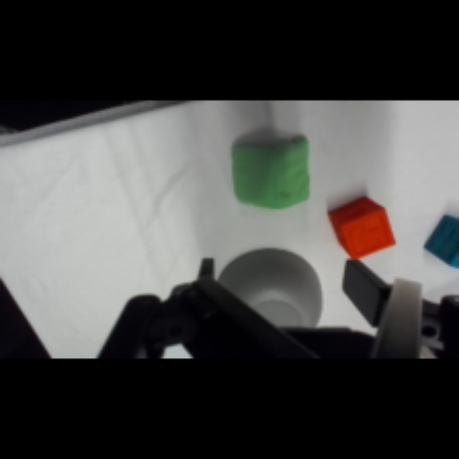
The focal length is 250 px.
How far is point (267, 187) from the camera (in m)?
0.315
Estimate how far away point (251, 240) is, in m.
0.375
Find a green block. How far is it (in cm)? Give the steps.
Pixel: (271, 173)
Opposite edges: (234, 173), (308, 173)
Size in the image = 308 − 234 = 74 px
Physical size ≈ 9.5 cm
Depth = focal length × physical size / size in the image = 250 × 9.5 / 74 = 32.1 cm
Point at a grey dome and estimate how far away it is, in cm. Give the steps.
Pixel: (269, 289)
Opposite edges: (240, 254), (318, 314)
Size in the image = √((318 − 240)² + (314 − 254)²) = 98 px
Physical size ≈ 14.2 cm
Depth = focal length × physical size / size in the image = 250 × 14.2 / 98 = 36.2 cm
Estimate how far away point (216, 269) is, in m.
0.394
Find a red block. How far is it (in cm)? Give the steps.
Pixel: (361, 228)
Opposite edges: (351, 201), (373, 252)
Size in the image = √((373 − 351)² + (252 − 201)²) = 56 px
Physical size ≈ 7.4 cm
Depth = focal length × physical size / size in the image = 250 × 7.4 / 56 = 33.0 cm
